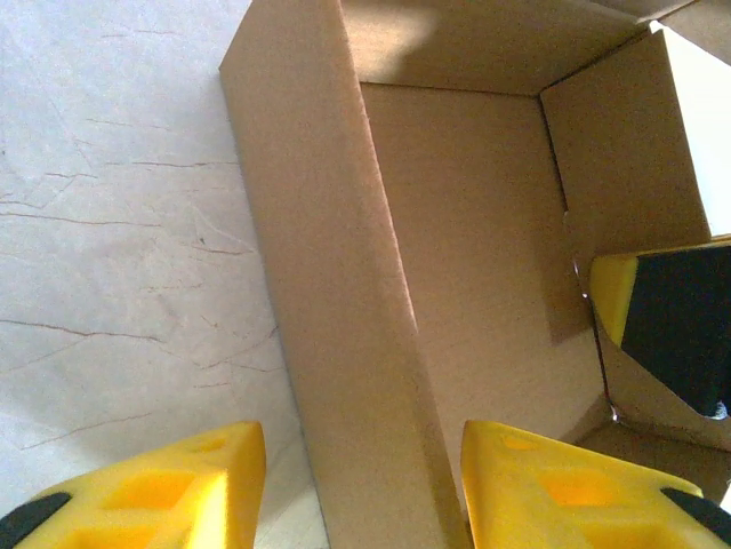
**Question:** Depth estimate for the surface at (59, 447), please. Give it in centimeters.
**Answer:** Roughly 9.0 cm

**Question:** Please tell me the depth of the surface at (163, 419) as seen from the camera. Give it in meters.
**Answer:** Roughly 0.102 m

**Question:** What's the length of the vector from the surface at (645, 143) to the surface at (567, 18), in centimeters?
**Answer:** Roughly 6.3 cm

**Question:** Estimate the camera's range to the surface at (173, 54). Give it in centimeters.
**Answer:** Roughly 11.4 cm

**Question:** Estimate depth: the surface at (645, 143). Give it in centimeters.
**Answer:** Roughly 17.1 cm

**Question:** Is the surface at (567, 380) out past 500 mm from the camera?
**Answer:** No

